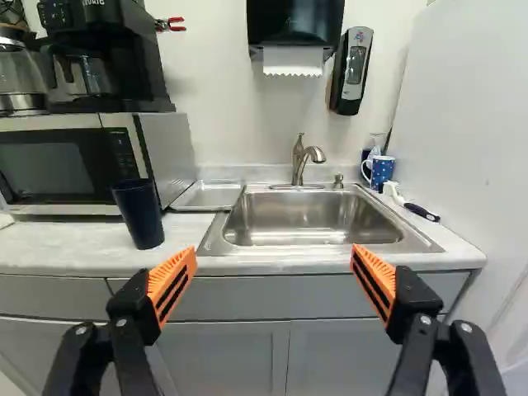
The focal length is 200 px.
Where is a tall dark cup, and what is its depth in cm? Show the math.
Position in the image: (139, 213)
Edge pixels: (129, 179), (152, 248)
Apparent span = sqrt((152 - 129)**2 + (248 - 179)**2) = 73 px
True span ~ 18.7 cm
Depth = focal length * true span / apparent span = 200 * 18.7 / 73 = 51.2 cm
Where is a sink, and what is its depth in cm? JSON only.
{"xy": [313, 219], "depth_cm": 92.3}
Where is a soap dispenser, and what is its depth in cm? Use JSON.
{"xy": [352, 72], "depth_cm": 74.8}
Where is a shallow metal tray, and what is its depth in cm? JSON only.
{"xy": [208, 197], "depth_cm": 80.8}
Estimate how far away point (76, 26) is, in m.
0.482
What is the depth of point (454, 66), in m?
0.554
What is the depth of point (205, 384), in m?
0.616
